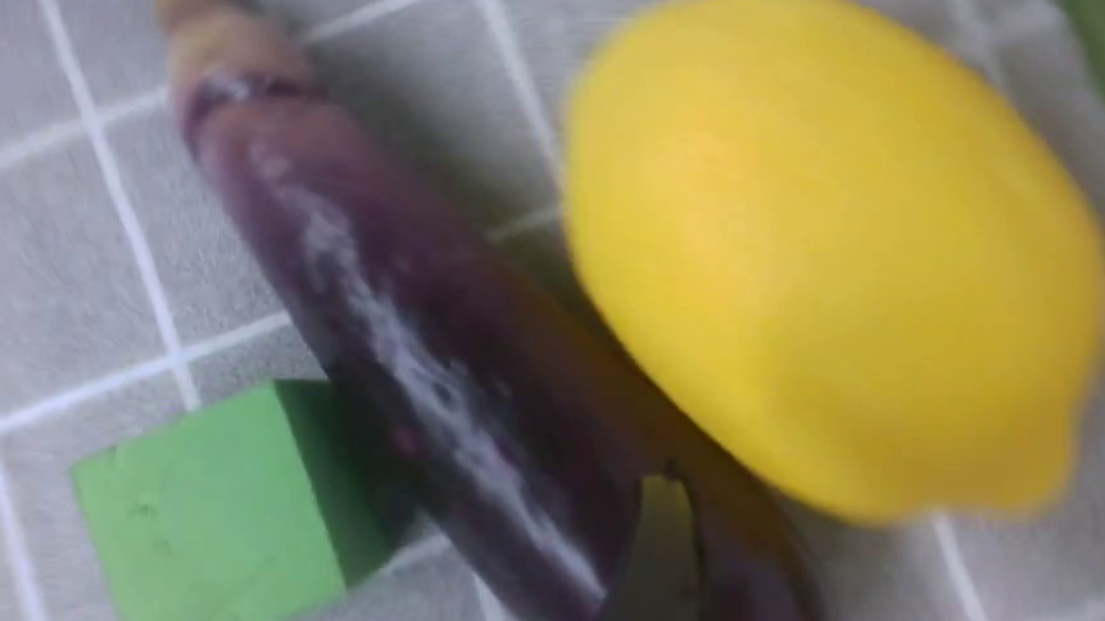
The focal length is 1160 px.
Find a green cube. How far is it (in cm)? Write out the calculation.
Position in the image: (230, 511)
Opposite edges: (105, 570), (360, 471)
Apparent size = sqrt((360 - 105)^2 + (570 - 471)^2) = 274 px
Actual size: about 4.4 cm
Depth = focal length * actual size / apparent size = 1160 * 4.4 / 274 = 18.6 cm
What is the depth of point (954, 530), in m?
0.203
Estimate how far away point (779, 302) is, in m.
0.156
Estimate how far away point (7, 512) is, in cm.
21.8
